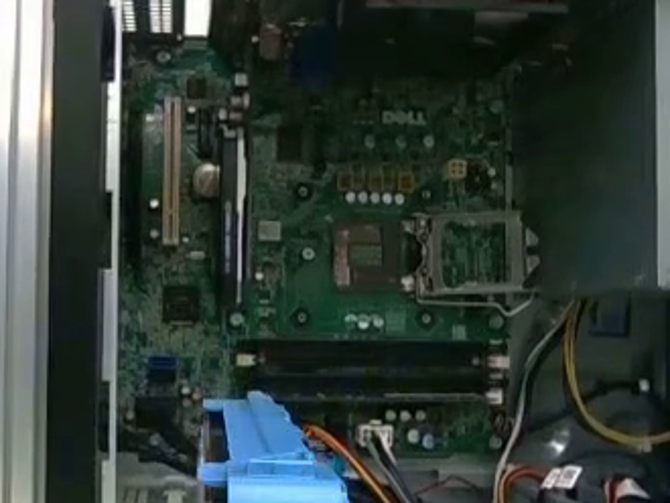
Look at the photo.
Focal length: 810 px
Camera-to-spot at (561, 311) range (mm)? 522
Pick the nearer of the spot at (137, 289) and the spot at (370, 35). spot at (370, 35)
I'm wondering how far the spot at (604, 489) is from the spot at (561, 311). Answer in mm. 116
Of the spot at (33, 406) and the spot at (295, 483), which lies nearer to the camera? spot at (295, 483)
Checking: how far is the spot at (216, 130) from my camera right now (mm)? 474
